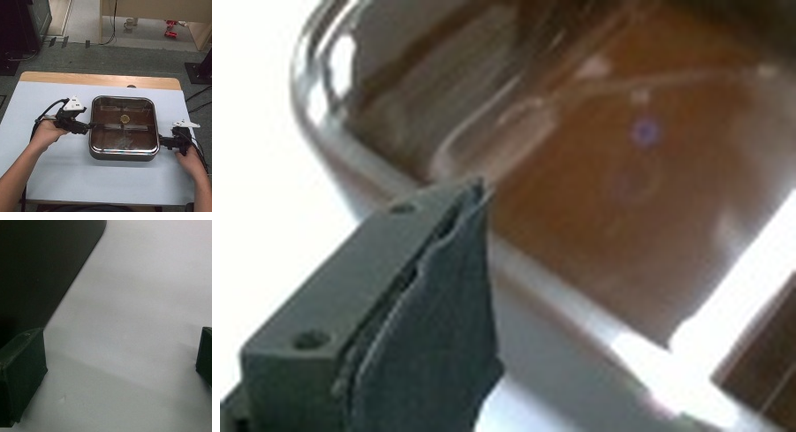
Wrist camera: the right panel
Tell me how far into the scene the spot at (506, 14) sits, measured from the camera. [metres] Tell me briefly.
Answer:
The camera sees the spot at (506, 14) at a depth of 0.260 m.
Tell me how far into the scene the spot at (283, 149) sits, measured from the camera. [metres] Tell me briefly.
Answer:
The camera sees the spot at (283, 149) at a depth of 0.278 m.
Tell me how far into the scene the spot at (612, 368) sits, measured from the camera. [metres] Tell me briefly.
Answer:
The camera sees the spot at (612, 368) at a depth of 0.156 m.
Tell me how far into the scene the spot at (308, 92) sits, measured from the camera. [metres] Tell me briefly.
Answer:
The camera sees the spot at (308, 92) at a depth of 0.208 m.
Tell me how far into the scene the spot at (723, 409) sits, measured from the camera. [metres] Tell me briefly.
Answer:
The camera sees the spot at (723, 409) at a depth of 0.144 m.
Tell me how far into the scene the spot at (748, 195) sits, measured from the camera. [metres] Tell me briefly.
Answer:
The camera sees the spot at (748, 195) at a depth of 0.236 m.
